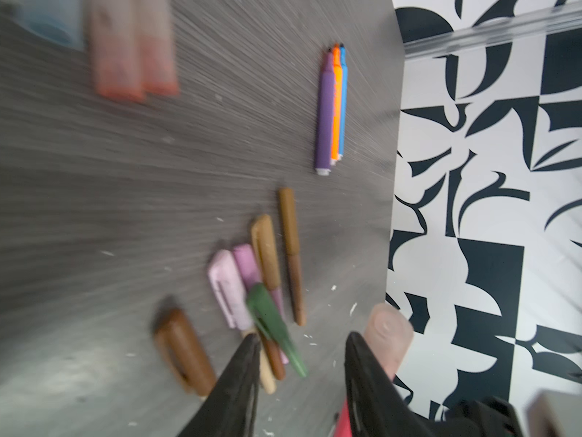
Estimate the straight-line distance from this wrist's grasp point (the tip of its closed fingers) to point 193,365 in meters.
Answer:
0.079

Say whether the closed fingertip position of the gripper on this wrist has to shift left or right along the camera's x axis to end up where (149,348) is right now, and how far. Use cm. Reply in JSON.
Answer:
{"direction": "left", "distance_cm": 7.6}

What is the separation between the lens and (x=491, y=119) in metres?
0.577

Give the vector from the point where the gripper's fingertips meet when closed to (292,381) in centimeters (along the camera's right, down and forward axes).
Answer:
(-0.1, 11.3, 16.8)

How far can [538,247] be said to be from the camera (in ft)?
1.768

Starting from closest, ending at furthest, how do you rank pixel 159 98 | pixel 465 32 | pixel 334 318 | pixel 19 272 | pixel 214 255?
pixel 19 272
pixel 159 98
pixel 214 255
pixel 334 318
pixel 465 32

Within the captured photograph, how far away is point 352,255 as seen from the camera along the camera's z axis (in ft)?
1.302

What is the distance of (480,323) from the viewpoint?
605mm

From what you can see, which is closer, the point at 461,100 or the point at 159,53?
the point at 159,53

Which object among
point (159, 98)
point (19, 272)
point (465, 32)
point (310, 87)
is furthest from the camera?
point (465, 32)

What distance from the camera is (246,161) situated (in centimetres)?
17.5

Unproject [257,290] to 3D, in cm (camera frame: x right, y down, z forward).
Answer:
(-2.1, 4.4, 16.5)

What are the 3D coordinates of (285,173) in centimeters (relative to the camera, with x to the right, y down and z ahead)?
(-0.4, -3.8, 21.8)

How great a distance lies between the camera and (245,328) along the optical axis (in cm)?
17.6

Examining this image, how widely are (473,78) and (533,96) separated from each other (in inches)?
5.28

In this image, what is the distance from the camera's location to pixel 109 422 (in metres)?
0.119

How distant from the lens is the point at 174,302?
0.140 meters

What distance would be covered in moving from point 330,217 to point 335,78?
0.148 meters

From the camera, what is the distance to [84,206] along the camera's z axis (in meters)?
0.102

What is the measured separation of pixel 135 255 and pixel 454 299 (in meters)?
0.745

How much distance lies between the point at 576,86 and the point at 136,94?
824 millimetres

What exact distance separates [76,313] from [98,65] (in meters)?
0.093

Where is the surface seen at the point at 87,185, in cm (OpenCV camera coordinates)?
(-8.2, -1.3, 10.2)

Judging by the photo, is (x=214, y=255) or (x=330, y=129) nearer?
(x=214, y=255)

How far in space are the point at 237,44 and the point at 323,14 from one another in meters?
0.146

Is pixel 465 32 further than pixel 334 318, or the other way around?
pixel 465 32

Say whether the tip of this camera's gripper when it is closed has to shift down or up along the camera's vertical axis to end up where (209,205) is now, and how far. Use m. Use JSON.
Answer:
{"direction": "up", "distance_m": 0.055}
